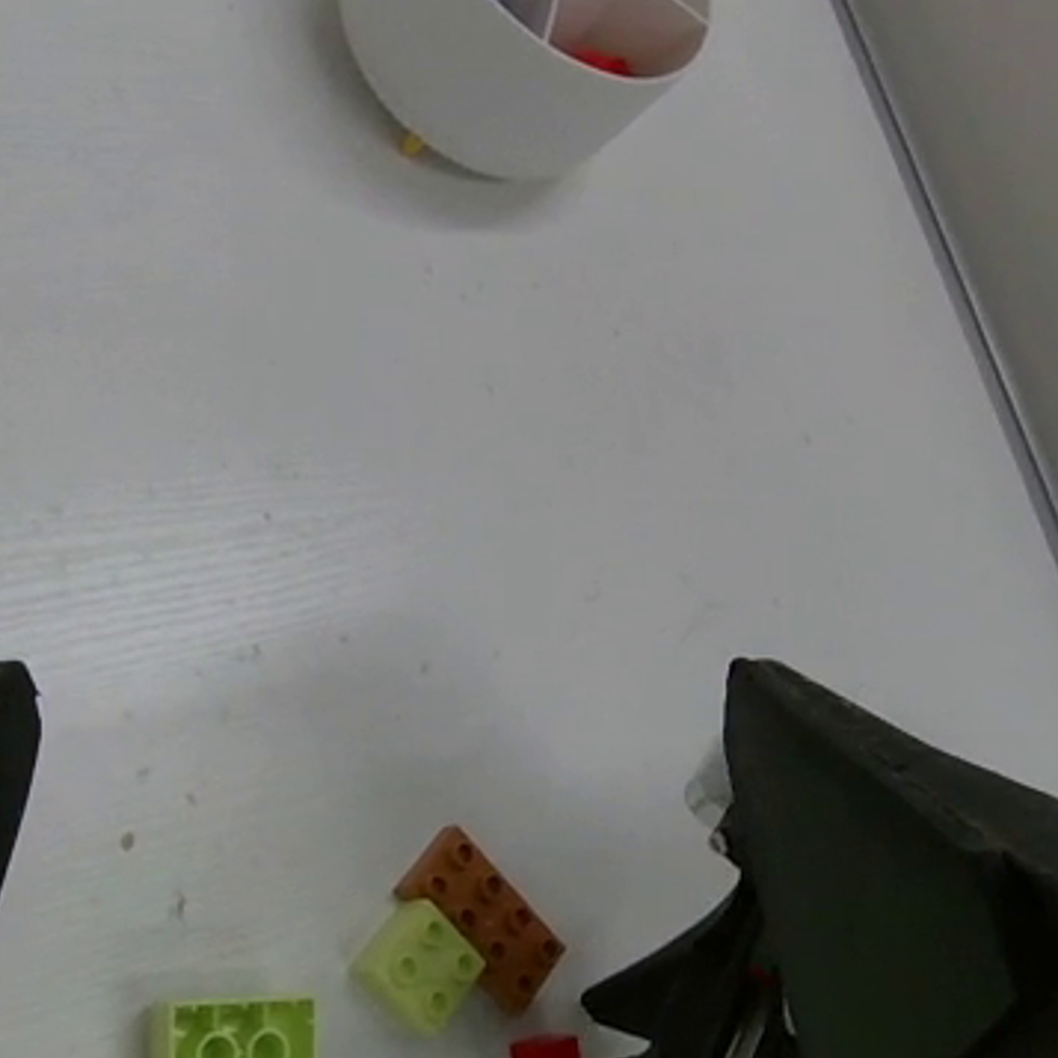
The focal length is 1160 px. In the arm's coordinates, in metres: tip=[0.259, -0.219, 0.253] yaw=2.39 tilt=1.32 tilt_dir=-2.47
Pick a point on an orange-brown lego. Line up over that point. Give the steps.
Orange-brown lego: at (451, 875)
Where the gripper would land: (8, 886)
Error right in the picture ≈ 0.150 m
Error up in the picture ≈ 0.011 m
Picture right, in the arm's axes = (cos(yaw), sin(yaw)) = (cos(2.39), sin(2.39)) = (-0.731, 0.683)
Picture up, in the arm's axes = (-sin(yaw), cos(yaw)) = (-0.683, -0.731)
Move = error right × picture right + error up × picture up = 0.150 × (-0.731, 0.683) + 0.011 × (-0.683, -0.731) = (-0.117, 0.094) m
Goal = tip + move = (0.259, -0.219) + (-0.117, 0.094) = (0.142, -0.125) m
Distance to move = √((-0.117)² + 0.094²) = 0.150 m
Lined up already (within 0.02 m)? 0.150 ≥ 0.02, so no
